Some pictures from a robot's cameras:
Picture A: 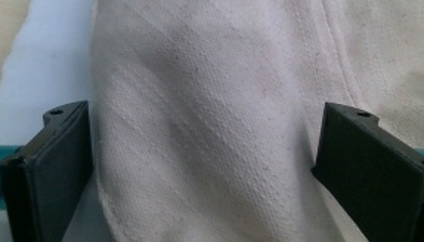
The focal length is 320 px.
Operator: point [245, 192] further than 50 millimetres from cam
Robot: Yes
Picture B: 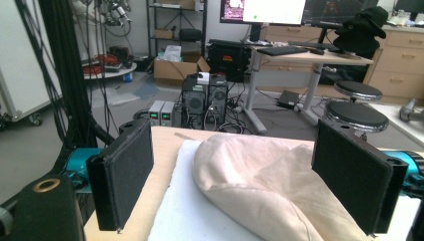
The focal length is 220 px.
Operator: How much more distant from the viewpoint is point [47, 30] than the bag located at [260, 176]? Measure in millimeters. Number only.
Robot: 513
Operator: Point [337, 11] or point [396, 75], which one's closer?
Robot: point [337, 11]
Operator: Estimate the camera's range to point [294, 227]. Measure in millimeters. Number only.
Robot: 225
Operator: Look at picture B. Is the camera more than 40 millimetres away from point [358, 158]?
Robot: Yes
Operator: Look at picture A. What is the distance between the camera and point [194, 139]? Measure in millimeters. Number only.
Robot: 80
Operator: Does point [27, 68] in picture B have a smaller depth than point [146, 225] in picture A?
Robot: No
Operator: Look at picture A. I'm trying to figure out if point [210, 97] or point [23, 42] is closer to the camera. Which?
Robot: point [210, 97]
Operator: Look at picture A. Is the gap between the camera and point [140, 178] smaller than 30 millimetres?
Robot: No
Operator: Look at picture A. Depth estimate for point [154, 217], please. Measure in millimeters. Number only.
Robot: 77
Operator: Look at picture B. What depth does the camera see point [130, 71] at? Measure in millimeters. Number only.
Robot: 2549
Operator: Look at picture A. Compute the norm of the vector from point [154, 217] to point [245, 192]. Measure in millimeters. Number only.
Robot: 23
